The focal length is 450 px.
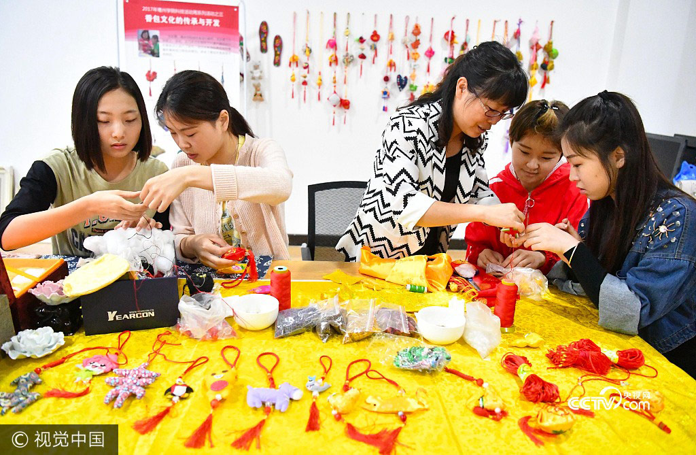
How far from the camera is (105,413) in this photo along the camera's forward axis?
89 centimetres

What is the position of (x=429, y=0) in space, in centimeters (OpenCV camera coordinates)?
(65, -182, 357)

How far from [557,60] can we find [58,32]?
13.2ft

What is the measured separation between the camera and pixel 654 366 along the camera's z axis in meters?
1.13

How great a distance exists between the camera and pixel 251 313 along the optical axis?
3.88ft

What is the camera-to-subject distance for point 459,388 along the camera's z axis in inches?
39.6

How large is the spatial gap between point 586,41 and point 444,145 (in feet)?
9.56

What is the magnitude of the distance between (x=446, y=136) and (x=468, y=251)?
62 centimetres

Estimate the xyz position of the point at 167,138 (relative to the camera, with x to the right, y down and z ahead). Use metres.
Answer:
(-1.50, -0.74, 3.70)

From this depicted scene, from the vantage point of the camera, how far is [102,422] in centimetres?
87

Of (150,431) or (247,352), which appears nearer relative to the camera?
(150,431)

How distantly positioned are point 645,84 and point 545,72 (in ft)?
2.80

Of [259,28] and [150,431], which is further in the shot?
[259,28]

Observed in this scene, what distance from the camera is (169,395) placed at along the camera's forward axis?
94cm

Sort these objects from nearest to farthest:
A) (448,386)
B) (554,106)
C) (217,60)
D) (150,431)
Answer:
(150,431), (448,386), (554,106), (217,60)

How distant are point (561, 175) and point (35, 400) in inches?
76.7

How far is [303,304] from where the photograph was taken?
137 centimetres

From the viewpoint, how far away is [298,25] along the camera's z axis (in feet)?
11.7

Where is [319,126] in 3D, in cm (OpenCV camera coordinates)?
(-25, -87, 383)

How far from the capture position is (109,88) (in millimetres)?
1586

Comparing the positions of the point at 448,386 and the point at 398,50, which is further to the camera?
the point at 398,50

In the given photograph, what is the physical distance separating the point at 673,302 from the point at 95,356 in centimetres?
152

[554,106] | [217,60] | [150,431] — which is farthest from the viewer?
[217,60]
